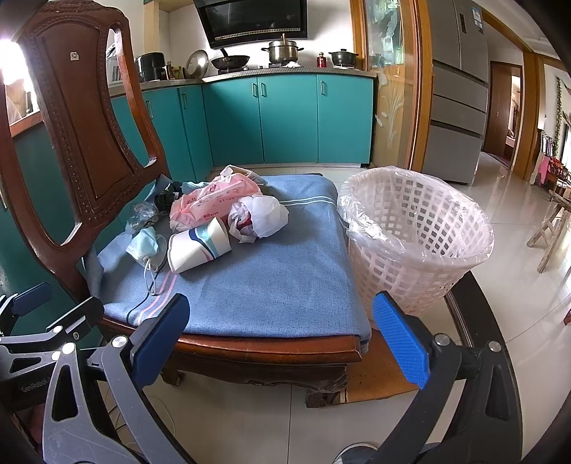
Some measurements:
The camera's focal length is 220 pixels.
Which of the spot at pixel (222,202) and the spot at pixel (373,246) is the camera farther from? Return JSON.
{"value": "spot at pixel (222,202)"}

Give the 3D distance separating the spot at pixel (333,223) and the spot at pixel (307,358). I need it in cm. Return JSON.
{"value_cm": 21.1}

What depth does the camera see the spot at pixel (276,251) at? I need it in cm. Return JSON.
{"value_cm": 30.4}

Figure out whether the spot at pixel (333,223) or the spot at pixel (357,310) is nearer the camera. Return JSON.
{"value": "spot at pixel (357,310)"}

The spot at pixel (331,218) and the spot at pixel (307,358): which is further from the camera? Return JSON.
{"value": "spot at pixel (331,218)"}

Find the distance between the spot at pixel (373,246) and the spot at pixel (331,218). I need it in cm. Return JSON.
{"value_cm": 10.9}

